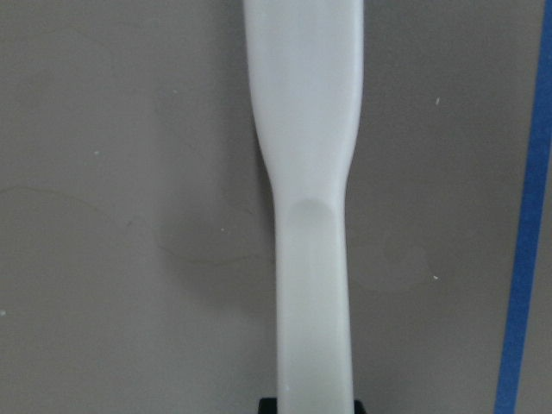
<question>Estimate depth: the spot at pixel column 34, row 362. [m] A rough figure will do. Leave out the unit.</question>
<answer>0.21</answer>
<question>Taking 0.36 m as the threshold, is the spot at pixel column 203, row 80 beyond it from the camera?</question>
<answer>No.</answer>
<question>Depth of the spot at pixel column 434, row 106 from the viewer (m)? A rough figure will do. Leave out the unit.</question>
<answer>0.18</answer>
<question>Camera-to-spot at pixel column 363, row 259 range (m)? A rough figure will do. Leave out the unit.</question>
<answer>0.19</answer>
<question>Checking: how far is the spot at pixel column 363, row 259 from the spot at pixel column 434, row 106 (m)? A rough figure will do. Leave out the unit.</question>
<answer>0.08</answer>
